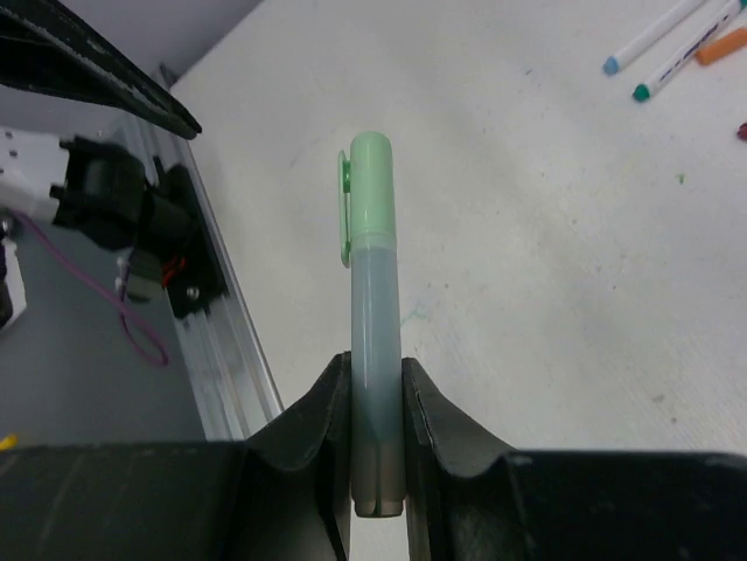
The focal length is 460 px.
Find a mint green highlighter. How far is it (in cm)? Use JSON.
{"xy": [367, 180], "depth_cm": 14.2}
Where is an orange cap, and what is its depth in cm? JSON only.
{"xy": [706, 57], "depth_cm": 33.5}
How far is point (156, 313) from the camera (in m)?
0.525
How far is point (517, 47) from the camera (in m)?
0.414
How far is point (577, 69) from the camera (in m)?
0.384
